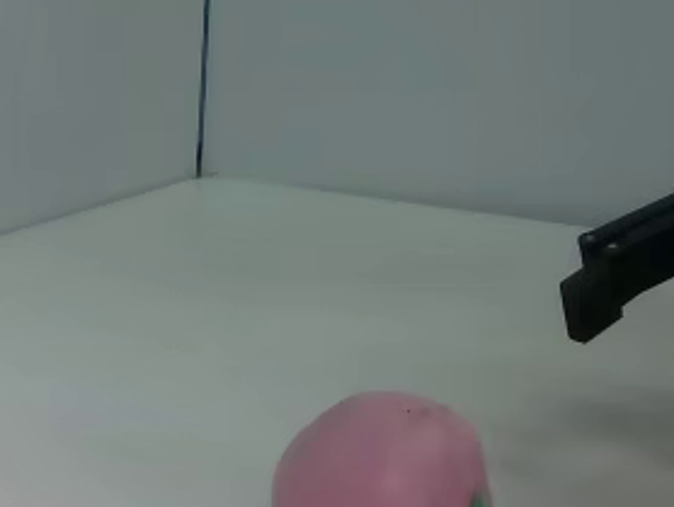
z offset the spot at pixel 272,316 from the spot at pixel 246,401: 105 millimeters
the spot at pixel 170,386 camera distance: 544 millimeters
farther one between the spot at pixel 95,420 and the spot at pixel 527,217: The spot at pixel 527,217
